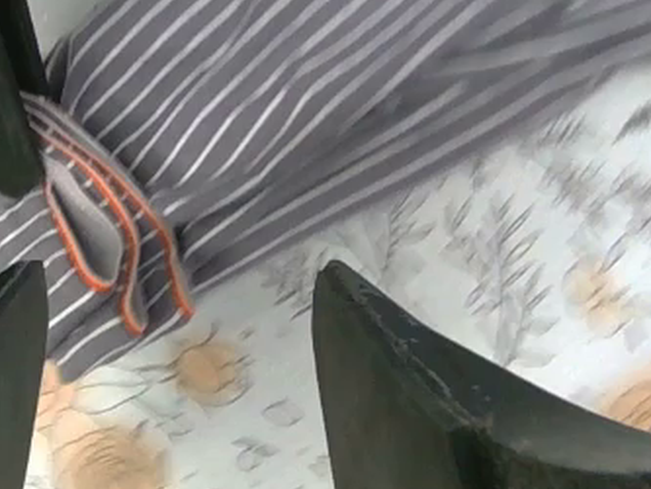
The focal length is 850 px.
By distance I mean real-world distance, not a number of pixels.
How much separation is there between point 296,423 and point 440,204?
69 mm

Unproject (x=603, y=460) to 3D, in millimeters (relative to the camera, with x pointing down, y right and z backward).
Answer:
(17, 21, -71)

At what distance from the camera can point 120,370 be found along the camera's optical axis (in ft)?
0.730

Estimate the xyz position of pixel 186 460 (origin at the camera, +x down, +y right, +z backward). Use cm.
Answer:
(5.6, -3.7, -22.1)

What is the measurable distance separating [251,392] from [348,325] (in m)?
0.109

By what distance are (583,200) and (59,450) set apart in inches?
5.99

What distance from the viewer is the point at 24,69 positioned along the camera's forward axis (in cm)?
19.2

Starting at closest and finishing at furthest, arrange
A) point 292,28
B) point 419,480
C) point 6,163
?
1. point 419,480
2. point 6,163
3. point 292,28

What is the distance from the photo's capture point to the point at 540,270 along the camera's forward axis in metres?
0.231

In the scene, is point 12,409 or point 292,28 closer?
point 12,409

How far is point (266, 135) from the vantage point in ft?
0.707

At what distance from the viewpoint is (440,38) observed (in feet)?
0.736

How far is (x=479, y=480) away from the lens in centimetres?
7.1

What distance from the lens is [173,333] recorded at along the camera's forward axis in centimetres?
22.2

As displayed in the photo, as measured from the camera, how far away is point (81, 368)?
0.212m

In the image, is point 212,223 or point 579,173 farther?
point 579,173

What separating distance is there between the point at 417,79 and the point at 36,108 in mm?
98

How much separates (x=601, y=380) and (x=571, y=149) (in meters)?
0.059

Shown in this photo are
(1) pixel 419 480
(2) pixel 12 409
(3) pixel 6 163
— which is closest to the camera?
(1) pixel 419 480

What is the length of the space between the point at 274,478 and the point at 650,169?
126mm

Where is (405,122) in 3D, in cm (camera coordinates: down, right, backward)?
(-3.2, 2.0, -22.6)

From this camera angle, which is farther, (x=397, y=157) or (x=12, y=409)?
(x=397, y=157)

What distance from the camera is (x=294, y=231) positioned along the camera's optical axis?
0.727ft
